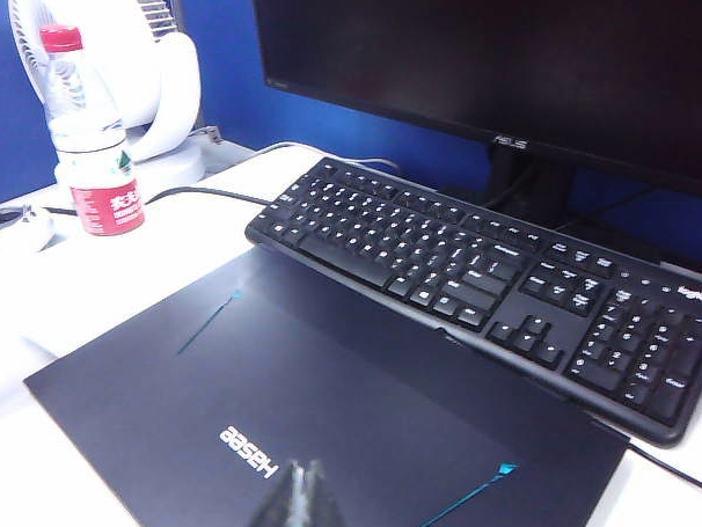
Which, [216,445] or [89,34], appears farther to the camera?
[89,34]

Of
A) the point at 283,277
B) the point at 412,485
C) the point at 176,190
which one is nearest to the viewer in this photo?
the point at 412,485

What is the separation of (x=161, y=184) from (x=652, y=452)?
64.1cm

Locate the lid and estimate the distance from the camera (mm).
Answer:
(322, 416), 354 mm

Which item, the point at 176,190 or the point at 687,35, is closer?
the point at 687,35

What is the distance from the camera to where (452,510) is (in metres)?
0.299

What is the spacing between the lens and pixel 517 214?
0.519 m

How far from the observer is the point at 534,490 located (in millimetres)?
307

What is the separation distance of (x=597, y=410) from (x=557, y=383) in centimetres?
3.0

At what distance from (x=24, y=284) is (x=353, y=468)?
397 mm

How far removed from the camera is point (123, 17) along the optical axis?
0.627 metres

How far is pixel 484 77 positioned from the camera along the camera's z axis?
43.2 centimetres

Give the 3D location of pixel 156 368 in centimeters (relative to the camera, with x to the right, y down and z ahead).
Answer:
(-14.5, 7.9, 39.6)

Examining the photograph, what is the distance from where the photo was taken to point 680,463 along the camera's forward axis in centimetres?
34.5

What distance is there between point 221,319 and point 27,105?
543 millimetres

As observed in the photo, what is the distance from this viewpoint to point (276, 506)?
0.085 metres

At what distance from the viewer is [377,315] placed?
1.421ft

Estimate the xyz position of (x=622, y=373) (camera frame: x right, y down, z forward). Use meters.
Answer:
(0.196, 0.079, 0.382)
